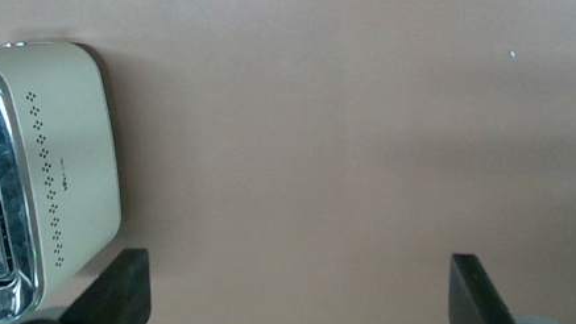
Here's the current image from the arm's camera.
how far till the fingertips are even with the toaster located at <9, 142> 26.5 cm
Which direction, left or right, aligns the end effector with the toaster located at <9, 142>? Left
